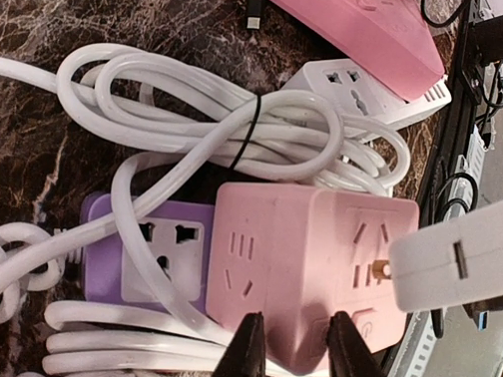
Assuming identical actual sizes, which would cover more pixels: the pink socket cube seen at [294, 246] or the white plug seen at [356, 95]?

the pink socket cube

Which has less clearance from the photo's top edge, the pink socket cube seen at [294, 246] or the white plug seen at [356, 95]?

the white plug

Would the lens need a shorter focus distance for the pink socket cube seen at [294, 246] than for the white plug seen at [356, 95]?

yes

